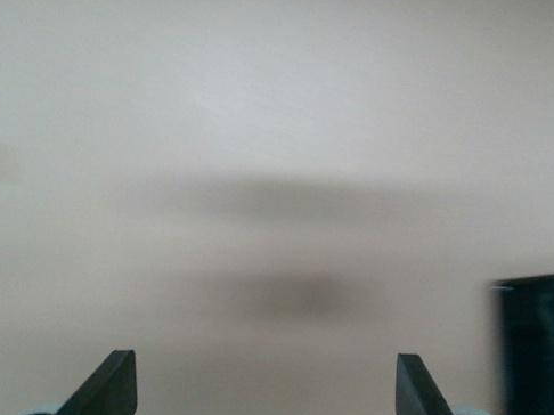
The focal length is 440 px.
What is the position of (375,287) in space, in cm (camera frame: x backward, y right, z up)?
(-35.6, 8.0, -6.5)

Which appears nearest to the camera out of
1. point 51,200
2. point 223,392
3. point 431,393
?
point 431,393

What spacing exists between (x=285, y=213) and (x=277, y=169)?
0.035 metres

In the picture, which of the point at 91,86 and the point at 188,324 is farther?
the point at 188,324

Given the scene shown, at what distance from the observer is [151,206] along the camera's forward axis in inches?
13.71

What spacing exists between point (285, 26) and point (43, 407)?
0.365 m

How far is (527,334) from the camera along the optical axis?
358 mm

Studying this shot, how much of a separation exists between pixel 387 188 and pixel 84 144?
0.235 m

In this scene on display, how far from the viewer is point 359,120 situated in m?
0.335

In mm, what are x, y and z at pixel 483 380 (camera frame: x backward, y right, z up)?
(-368, 175, -146)

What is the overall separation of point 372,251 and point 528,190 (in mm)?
133

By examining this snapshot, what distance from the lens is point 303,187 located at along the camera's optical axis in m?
0.344

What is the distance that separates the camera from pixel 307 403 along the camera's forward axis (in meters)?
0.373

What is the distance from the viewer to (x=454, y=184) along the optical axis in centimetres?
34.1

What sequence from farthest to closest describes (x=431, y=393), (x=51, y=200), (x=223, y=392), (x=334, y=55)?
(x=223, y=392)
(x=51, y=200)
(x=334, y=55)
(x=431, y=393)

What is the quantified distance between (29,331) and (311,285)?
232 mm

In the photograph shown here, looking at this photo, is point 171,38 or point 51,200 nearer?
point 171,38

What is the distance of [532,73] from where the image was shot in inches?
12.87

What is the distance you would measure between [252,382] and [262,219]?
0.138m

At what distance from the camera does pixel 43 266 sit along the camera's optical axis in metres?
0.357

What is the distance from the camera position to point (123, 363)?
143mm

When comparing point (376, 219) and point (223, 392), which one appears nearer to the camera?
point (376, 219)

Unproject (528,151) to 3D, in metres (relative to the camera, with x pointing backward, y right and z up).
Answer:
(-0.336, 0.198, 0.044)
